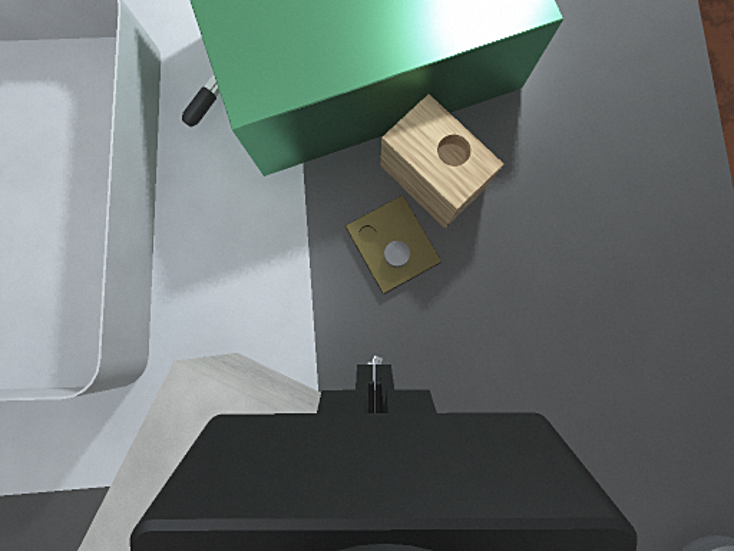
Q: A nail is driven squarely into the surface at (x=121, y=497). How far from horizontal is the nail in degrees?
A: 90
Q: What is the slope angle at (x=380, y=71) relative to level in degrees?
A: 1
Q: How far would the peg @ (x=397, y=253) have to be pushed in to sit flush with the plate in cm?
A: 1.1
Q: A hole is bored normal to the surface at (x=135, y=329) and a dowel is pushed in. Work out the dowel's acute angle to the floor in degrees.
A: 0
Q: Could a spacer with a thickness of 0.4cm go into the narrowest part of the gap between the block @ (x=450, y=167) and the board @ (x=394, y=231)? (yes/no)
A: Yes.
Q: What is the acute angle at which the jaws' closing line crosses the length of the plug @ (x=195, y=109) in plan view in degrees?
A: 56
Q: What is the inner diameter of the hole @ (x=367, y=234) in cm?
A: 1.6
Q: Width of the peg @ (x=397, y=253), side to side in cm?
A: 2.2
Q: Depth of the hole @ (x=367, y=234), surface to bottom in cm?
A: 0.5
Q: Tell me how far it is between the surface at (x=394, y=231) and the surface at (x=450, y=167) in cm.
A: 7.7
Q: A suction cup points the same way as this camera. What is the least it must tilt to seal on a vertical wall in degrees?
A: 82
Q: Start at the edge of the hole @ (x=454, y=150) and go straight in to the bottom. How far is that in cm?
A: 1.7
